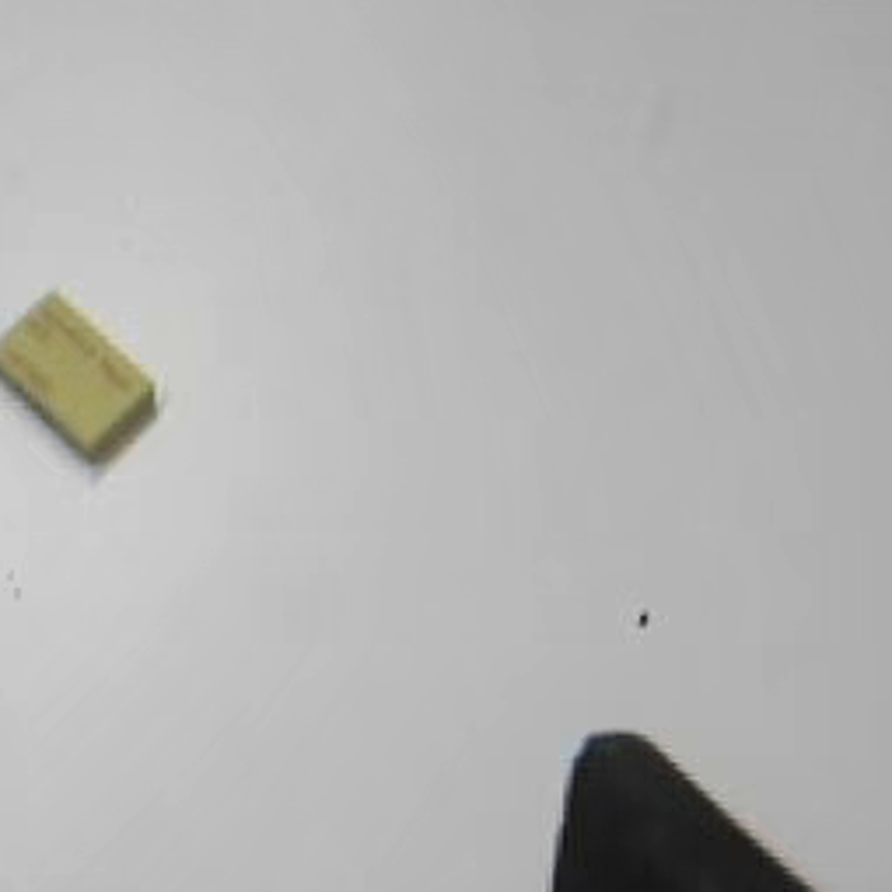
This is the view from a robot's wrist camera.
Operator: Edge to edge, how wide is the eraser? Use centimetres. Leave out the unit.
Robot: 2.3
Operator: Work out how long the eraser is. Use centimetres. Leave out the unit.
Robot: 3.6
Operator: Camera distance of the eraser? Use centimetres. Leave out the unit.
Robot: 36.8
